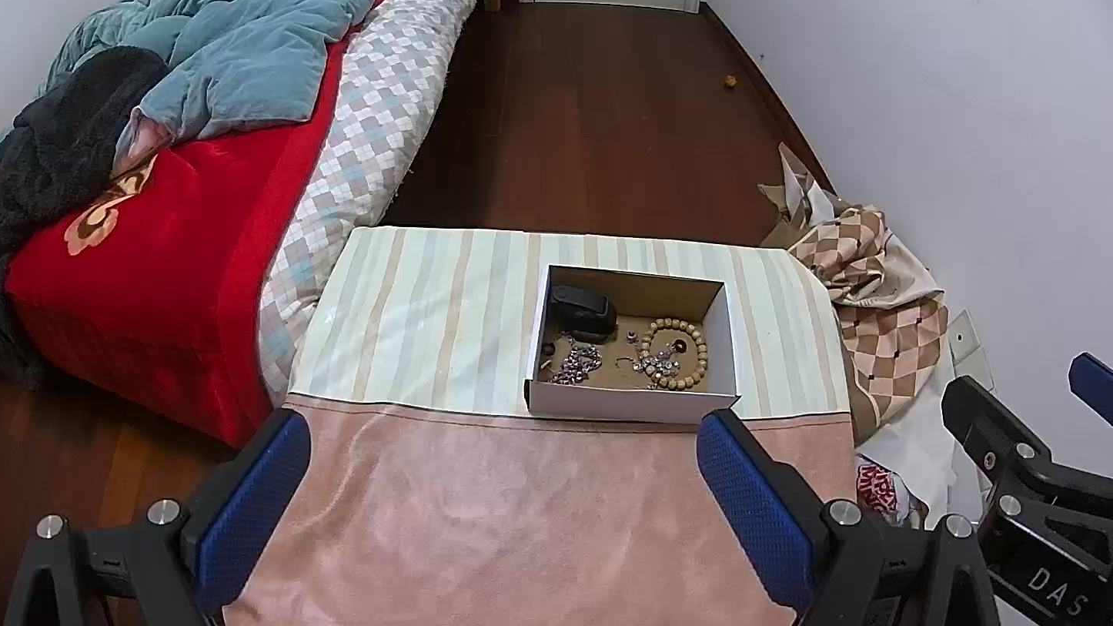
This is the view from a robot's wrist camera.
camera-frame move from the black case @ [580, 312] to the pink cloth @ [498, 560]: 77mm to the left, 201mm down and 101mm back
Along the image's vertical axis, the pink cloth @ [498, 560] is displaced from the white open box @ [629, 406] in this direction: down.
